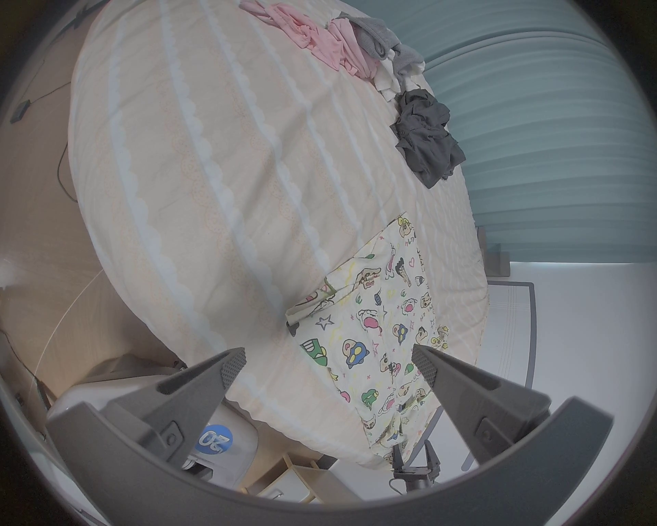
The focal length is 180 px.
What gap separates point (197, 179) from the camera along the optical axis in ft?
0.43

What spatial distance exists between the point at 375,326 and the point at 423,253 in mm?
237

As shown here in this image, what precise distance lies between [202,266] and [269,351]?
11.1cm

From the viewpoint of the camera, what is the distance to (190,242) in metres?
0.13

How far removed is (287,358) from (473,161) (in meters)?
1.66

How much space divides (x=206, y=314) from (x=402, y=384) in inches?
17.44

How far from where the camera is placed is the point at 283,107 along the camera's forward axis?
0.18 metres

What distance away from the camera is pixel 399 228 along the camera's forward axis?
0.32 meters

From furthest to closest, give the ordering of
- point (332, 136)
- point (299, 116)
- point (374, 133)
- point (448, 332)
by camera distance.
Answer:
1. point (448, 332)
2. point (374, 133)
3. point (332, 136)
4. point (299, 116)

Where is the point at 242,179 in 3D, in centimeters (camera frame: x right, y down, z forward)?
(-8.7, -8.5, 15.8)

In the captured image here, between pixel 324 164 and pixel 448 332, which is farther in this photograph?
pixel 448 332

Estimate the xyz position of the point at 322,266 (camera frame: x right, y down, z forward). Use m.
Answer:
(-0.007, 0.004, 0.221)

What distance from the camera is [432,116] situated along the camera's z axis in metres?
0.32

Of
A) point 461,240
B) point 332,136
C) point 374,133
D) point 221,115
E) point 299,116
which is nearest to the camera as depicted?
point 221,115

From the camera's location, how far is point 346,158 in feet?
0.82

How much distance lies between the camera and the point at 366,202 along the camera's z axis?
0.892ft

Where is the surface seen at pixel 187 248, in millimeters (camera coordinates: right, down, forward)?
(-124, -13, 130)

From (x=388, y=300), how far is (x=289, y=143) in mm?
295

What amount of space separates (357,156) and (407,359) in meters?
0.43

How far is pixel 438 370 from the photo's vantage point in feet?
0.21

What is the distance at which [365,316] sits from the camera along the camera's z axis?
268mm

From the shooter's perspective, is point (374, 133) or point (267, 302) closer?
point (267, 302)

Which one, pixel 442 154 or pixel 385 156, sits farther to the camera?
pixel 442 154
